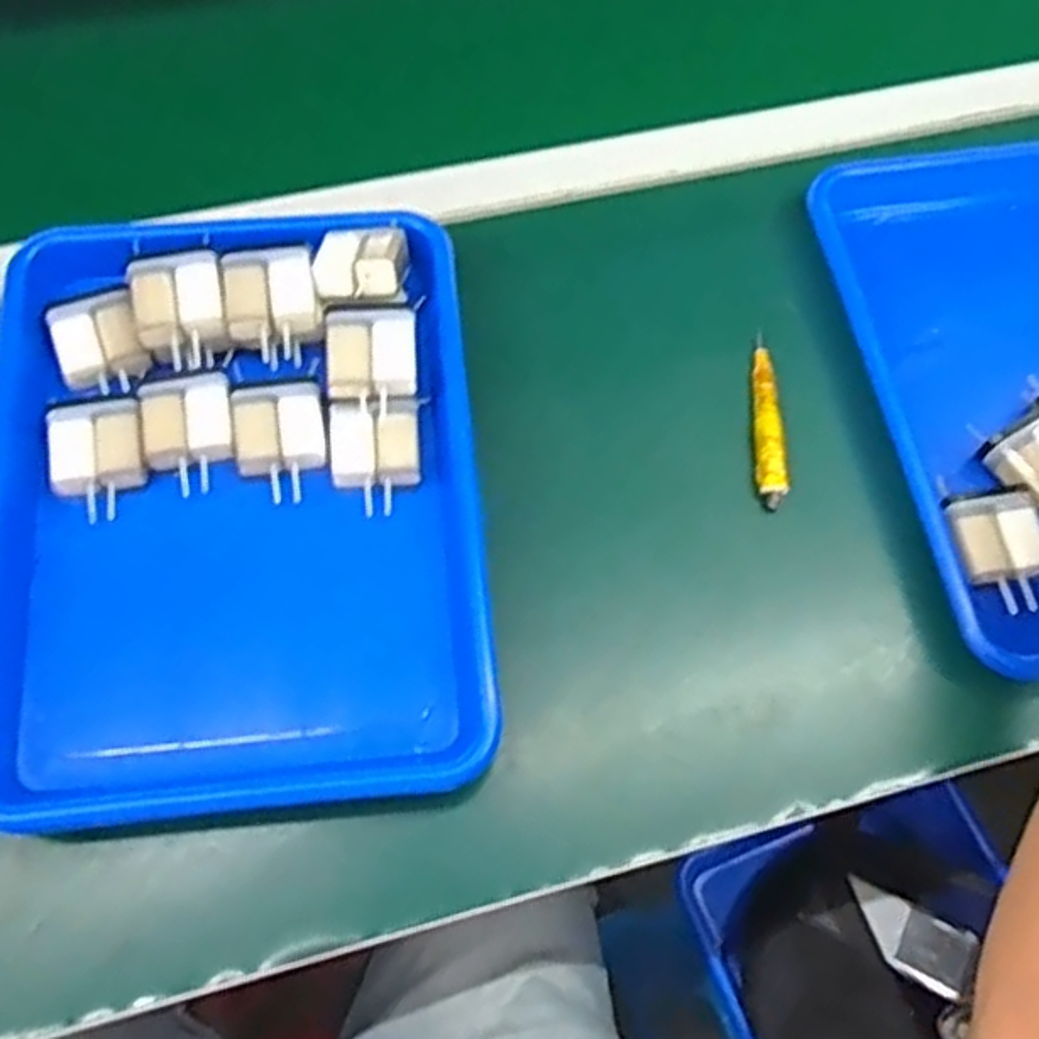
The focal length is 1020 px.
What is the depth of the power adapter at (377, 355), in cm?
54.9
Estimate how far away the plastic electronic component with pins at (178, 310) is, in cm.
55.5
